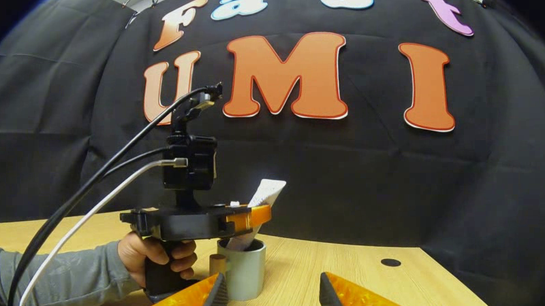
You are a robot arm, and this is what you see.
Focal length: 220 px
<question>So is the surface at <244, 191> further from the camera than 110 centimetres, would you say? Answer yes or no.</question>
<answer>No.</answer>
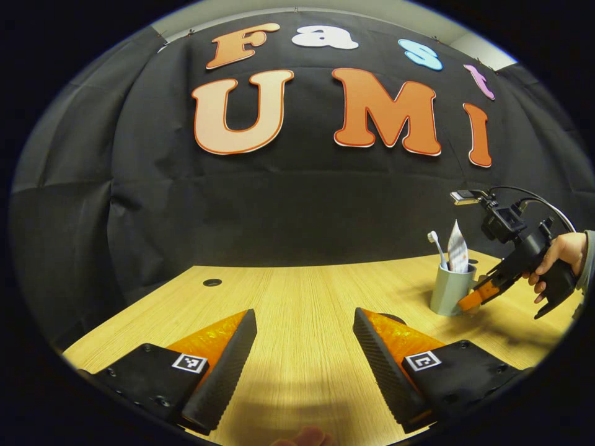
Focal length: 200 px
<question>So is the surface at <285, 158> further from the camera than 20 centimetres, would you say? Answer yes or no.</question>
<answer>Yes.</answer>
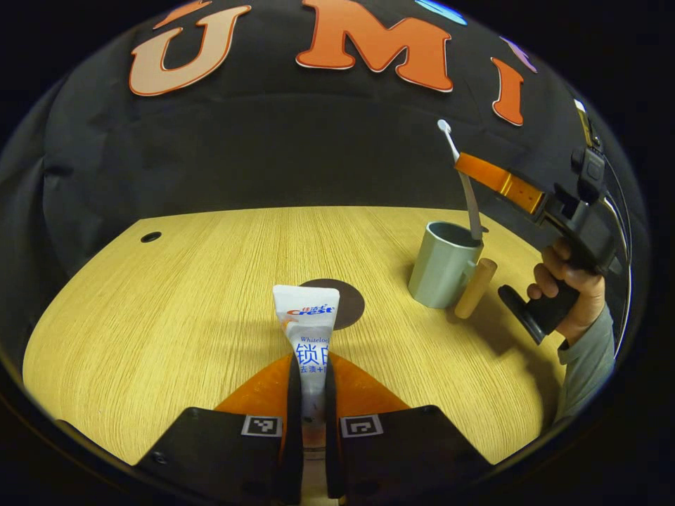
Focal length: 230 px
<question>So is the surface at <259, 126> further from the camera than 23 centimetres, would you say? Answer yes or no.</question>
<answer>Yes.</answer>
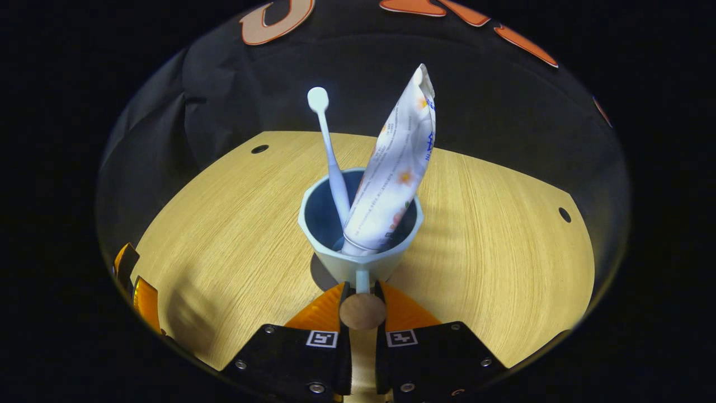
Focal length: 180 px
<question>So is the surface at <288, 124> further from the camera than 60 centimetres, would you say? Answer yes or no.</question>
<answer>No.</answer>
